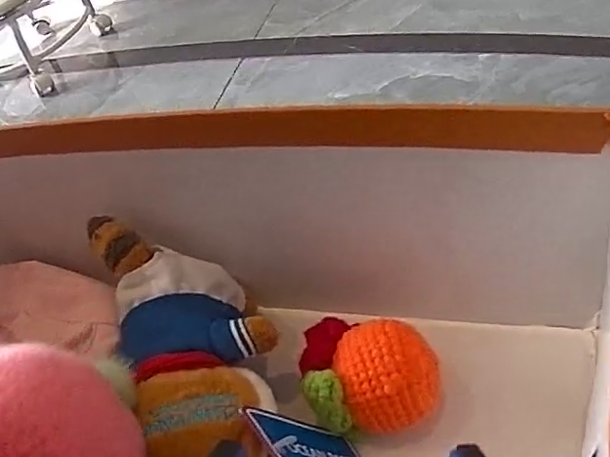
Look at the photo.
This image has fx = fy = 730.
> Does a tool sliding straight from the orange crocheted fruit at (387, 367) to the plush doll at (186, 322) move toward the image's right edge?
no
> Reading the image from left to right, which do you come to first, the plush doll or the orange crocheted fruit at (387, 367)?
the plush doll
